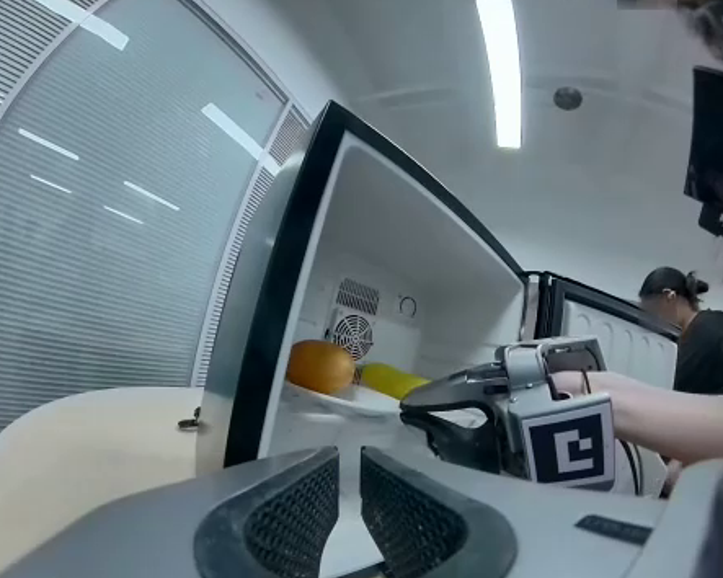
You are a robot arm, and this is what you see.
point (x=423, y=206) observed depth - 249 millimetres
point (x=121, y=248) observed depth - 696 millimetres
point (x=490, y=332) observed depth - 391 millimetres
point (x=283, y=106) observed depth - 1313 millimetres
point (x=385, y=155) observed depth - 206 millimetres
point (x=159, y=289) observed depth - 843 millimetres
